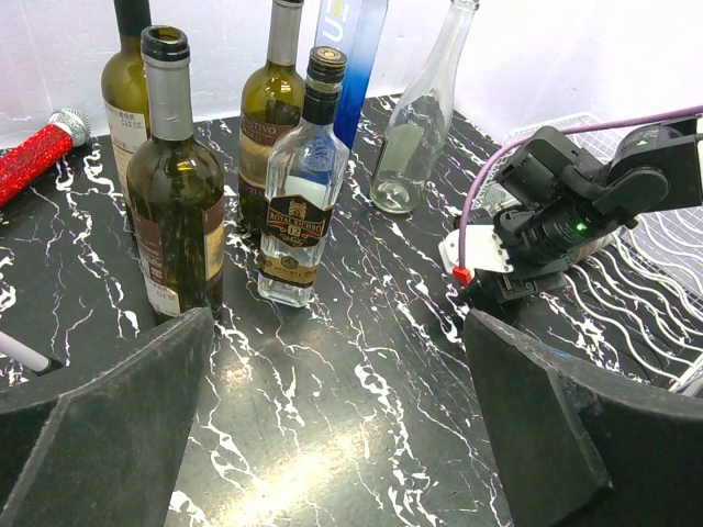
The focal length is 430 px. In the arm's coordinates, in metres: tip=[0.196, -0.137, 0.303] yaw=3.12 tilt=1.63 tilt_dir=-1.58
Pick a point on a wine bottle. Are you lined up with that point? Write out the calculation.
Wine bottle: pixel (275, 92)
Where the gripper would land, going straight down: (263, 523)
Offset right in the image ≈ -0.049 m, ignoring height (the point only appears right of the landing spot because of the viewpoint)
Offset up in the image ≈ 0.333 m
Image right, in the arm's axes = (cos(yaw), sin(yaw)) = (cos(3.12), sin(3.12)) = (-1.000, 0.022)
Image up, in the arm's axes = (-sin(yaw), cos(yaw)) = (-0.022, -1.000)
Move = offset right × image right + offset up × image up = -0.049 × (-1.000, 0.022) + 0.333 × (-0.022, -1.000) = (0.042, -0.334) m
Goal = tip + move = (0.196, -0.137) + (0.042, -0.334) = (0.238, -0.471) m
Distance to move = √(0.042² + (-0.334)²) = 0.337 m
Lined up (within 0.02 m)? 0.337 ≥ 0.02, so no
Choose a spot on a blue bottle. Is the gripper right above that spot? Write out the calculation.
Blue bottle: pixel (349, 24)
Where the gripper would land, going straight down: (263, 523)
Offset right in the image ≈ 0.017 m
Offset up in the image ≈ 0.440 m
Image right, in the arm's axes = (cos(yaw), sin(yaw)) = (cos(3.12), sin(3.12)) = (-1.000, 0.022)
Image up, in the arm's axes = (-sin(yaw), cos(yaw)) = (-0.022, -1.000)
Move = offset right × image right + offset up × image up = 0.017 × (-1.000, 0.022) + 0.440 × (-0.022, -1.000) = (-0.027, -0.440) m
Goal = tip + move = (0.196, -0.137) + (-0.027, -0.440) = (0.169, -0.577) m
Distance to move = √((-0.027)² + (-0.440)²) = 0.441 m
Lined up (within 0.02 m)? 0.441 ≥ 0.02, so no
